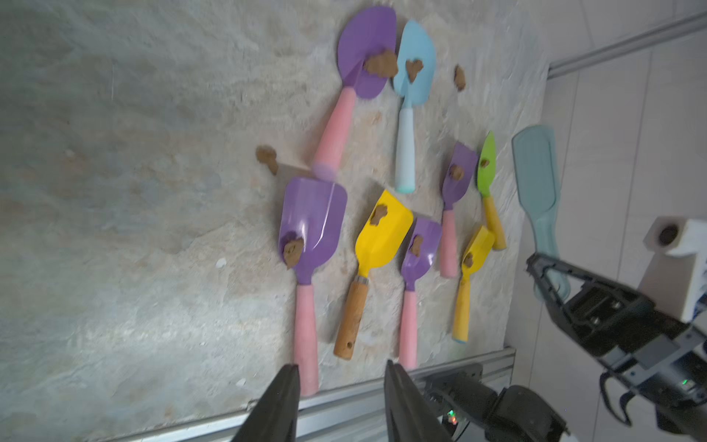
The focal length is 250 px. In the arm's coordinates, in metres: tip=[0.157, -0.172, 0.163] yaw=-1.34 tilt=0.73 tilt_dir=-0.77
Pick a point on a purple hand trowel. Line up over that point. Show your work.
Purple hand trowel: pixel (465, 158)
Where the gripper would land: (237, 278)
Gap right in the picture ≈ 0.346 m
Gap up in the picture ≈ 0.129 m
Picture right, in the arm's axes = (cos(yaw), sin(yaw)) = (cos(-1.34), sin(-1.34)) = (0.229, -0.973)
Picture up, in the arm's axes = (-sin(yaw), cos(yaw)) = (0.973, 0.229)
Move = gap right × picture right + gap up × picture up = 0.346 × (0.229, -0.973) + 0.129 × (0.973, 0.229) = (0.205, -0.307) m
Target = tip + move = (0.157, -0.172) + (0.205, -0.307) = (0.362, -0.479) m
Length of the move = √(0.205² + (-0.307)²) = 0.369 m
Lined up to begin with (within 0.02 m)? 0.369 ≥ 0.02, so no
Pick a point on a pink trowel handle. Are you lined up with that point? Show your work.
Pink trowel handle: pixel (332, 143)
Where the gripper would land: (237, 278)
Gap right in the picture ≈ 0.088 m
Gap up in the picture ≈ 0.117 m
Picture right, in the arm's axes = (cos(yaw), sin(yaw)) = (cos(-1.34), sin(-1.34)) = (0.229, -0.973)
Picture up, in the arm's axes = (-sin(yaw), cos(yaw)) = (0.973, 0.229)
Move = gap right × picture right + gap up × picture up = 0.088 × (0.229, -0.973) + 0.117 × (0.973, 0.229) = (0.134, -0.059) m
Target = tip + move = (0.157, -0.172) + (0.134, -0.059) = (0.291, -0.231) m
Length of the move = √(0.134² + (-0.059)²) = 0.146 m
Lined up (within 0.02 m)? 0.146 ≥ 0.02, so no
